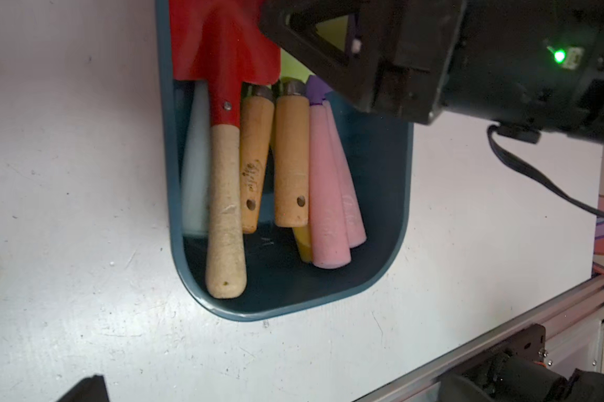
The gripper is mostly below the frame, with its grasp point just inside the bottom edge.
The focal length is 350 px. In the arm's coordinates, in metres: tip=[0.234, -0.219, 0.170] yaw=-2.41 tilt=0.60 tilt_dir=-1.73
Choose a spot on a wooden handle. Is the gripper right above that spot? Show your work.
Wooden handle: at (224, 261)
Spot straight below the gripper: (182, 287)
Error right in the image ≈ 0.023 m
Error up in the image ≈ 0.010 m
Image right, in the arm's axes = (cos(yaw), sin(yaw)) = (cos(-2.41), sin(-2.41)) = (-0.744, -0.668)
Image up, in the arm's axes = (-sin(yaw), cos(yaw)) = (0.668, -0.744)
Move = error right × image right + error up × image up = 0.023 × (-0.744, -0.668) + 0.010 × (0.668, -0.744) = (-0.010, -0.023) m
Target = tip + move = (0.234, -0.219) + (-0.010, -0.023) = (0.224, -0.242) m
Length of the move = √((-0.010)² + (-0.023)²) = 0.025 m
Lined up (within 0.02 m)? 0.025 ≥ 0.02, so no
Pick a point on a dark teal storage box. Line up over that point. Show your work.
Dark teal storage box: at (287, 285)
Spot straight below the gripper: (182, 287)
Error right in the image ≈ 0.071 m
Error up in the image ≈ -0.015 m
Image right, in the arm's axes = (cos(yaw), sin(yaw)) = (cos(-2.41), sin(-2.41)) = (-0.744, -0.668)
Image up, in the arm's axes = (-sin(yaw), cos(yaw)) = (0.668, -0.744)
Move = error right × image right + error up × image up = 0.071 × (-0.744, -0.668) + (-0.015) × (0.668, -0.744) = (-0.063, -0.036) m
Target = tip + move = (0.234, -0.219) + (-0.063, -0.036) = (0.171, -0.255) m
Length of the move = √((-0.063)² + (-0.036)²) = 0.073 m
Lined up to begin with (within 0.02 m)? 0.073 ≥ 0.02, so no
